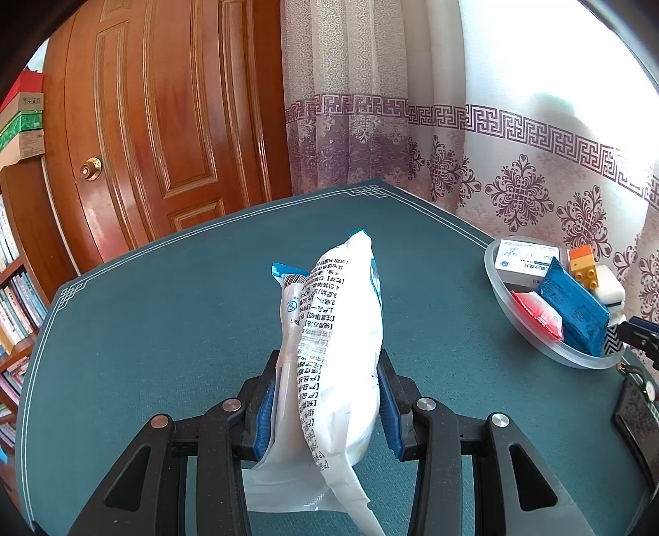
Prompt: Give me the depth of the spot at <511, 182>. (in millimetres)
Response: 325 mm

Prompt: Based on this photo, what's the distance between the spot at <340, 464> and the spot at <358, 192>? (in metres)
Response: 0.506 m

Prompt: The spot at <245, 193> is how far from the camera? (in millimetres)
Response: 771 mm

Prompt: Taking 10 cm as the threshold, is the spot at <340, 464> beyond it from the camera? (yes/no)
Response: no

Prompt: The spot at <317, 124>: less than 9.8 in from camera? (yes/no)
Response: no

